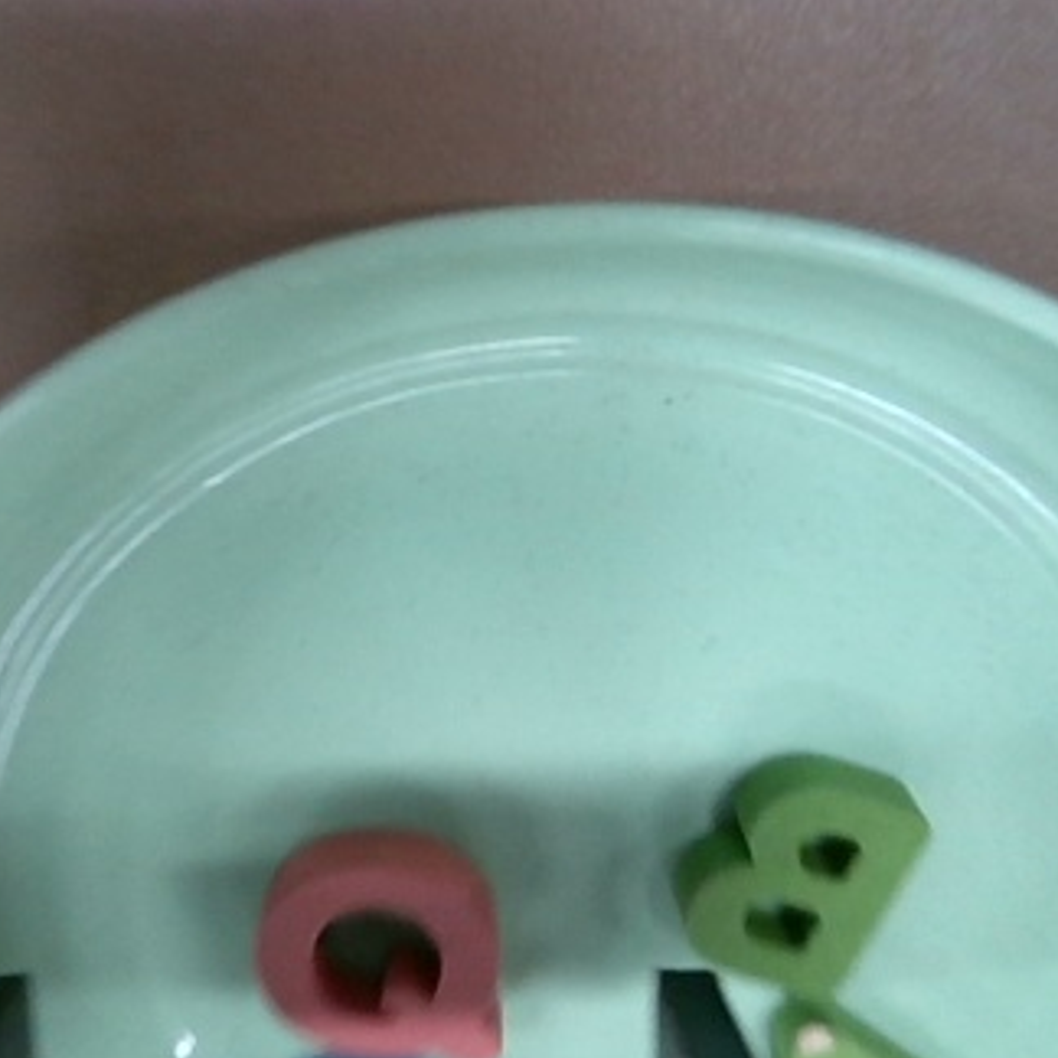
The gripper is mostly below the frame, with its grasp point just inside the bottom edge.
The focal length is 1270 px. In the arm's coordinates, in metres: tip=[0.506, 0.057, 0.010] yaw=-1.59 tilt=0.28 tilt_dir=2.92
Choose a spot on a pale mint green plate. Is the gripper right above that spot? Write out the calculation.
Pale mint green plate: pixel (494, 527)
Spot straight below the gripper: (346, 980)
Gap right in the image ≈ 0.019 m
Gap up in the image ≈ 0.062 m
Image right, in the arm's axes = (cos(yaw), sin(yaw)) = (cos(-1.59), sin(-1.59)) = (-0.019, -1.000)
Image up, in the arm's axes = (-sin(yaw), cos(yaw)) = (1.000, -0.019)
Move = gap right · image right + gap up · image up = 0.019 · (-0.019, -1.000) + 0.062 · (1.000, -0.019) = (0.062, -0.020) m
Target = tip + move = (0.506, 0.057) + (0.062, -0.020) = (0.568, 0.037) m
Length of the move = √(0.062² + (-0.020)²) = 0.065 m
Lined up (within 0.02 m)? 0.065 ≥ 0.02, so no
